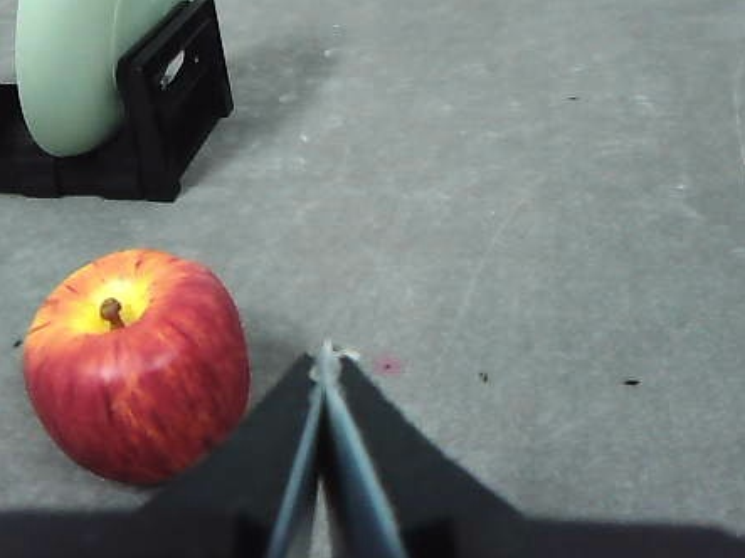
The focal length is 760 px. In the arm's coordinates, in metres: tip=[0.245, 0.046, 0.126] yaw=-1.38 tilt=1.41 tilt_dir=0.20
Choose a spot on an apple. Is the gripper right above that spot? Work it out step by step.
Apple: pixel (138, 363)
Spot straight below the gripper: below the picture
Gap right in the picture ≈ -0.060 m
Gap up in the picture ≈ 0.069 m
Picture right, in the arm's axes = (cos(yaw), sin(yaw)) = (cos(-1.38), sin(-1.38)) = (0.190, -0.982)
Picture up, in the arm's axes = (-sin(yaw), cos(yaw)) = (0.982, 0.190)
Move = gap right × picture right + gap up × picture up = -0.060 × (0.190, -0.982) + 0.069 × (0.982, 0.190) = (0.056, 0.072) m
Goal = tip + move = (0.245, 0.046) + (0.056, 0.072) = (0.301, 0.118) m
Distance to move = √(0.056² + 0.072²) = 0.091 m
Lined up (within 0.02 m)? 0.091 ≥ 0.02, so no
